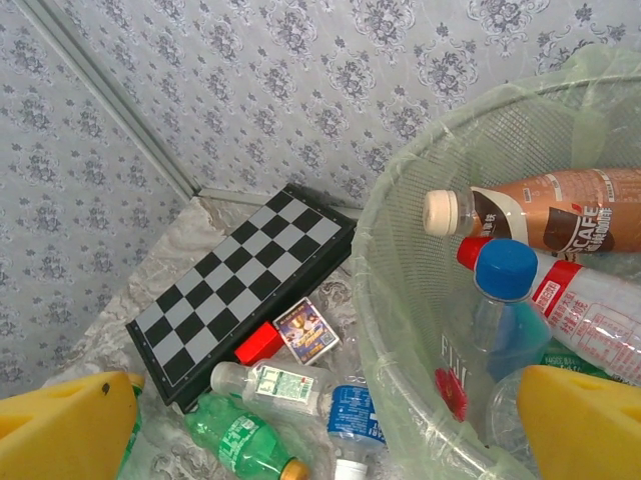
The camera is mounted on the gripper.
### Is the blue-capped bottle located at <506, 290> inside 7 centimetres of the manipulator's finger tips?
No.

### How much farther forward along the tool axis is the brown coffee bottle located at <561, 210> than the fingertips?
Approximately 16.5 centimetres.

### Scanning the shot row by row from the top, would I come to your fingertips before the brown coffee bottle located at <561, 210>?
No.

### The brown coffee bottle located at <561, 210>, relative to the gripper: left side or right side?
Right.

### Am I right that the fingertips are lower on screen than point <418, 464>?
No.

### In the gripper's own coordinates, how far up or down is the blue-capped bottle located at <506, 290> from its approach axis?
Down by 4.3 centimetres.

